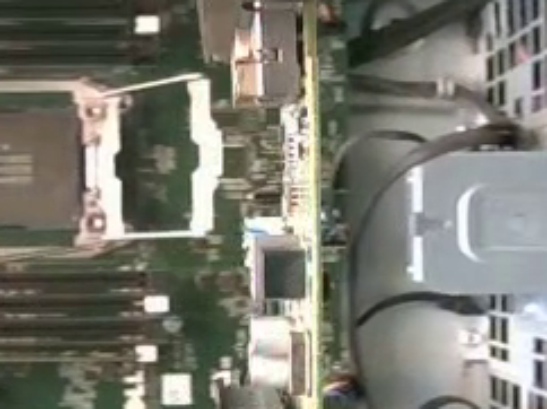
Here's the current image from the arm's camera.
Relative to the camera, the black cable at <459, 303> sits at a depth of 39.2 centimeters.
